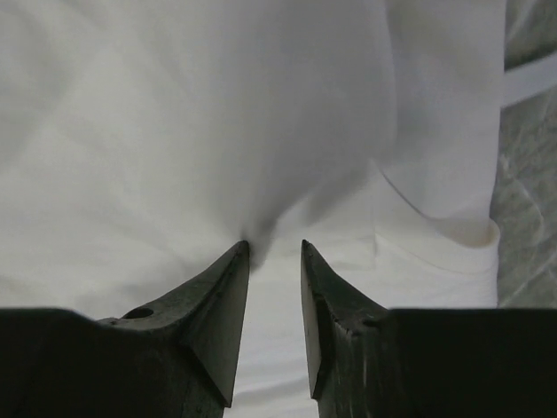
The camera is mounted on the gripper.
In this image, which is closer: the surface at x=385, y=224 or the cloth at x=217, y=112? The cloth at x=217, y=112.
Which has the larger distance to the camera, the surface at x=85, y=303 or the surface at x=19, y=145? The surface at x=85, y=303.
Depth comparison between the surface at x=296, y=269 and the surface at x=295, y=186: which is farther? The surface at x=296, y=269.
How distant is the cloth at x=217, y=112 from the sleeve hem at x=448, y=229 (centimetres)? 11.7 cm.
Between the surface at x=19, y=145 and the surface at x=296, y=269, how far is it (centimetres)? 12.8 cm.
For this image, determine the depth of the sleeve hem at x=448, y=229. Give it in centimetres. 16.1 cm.
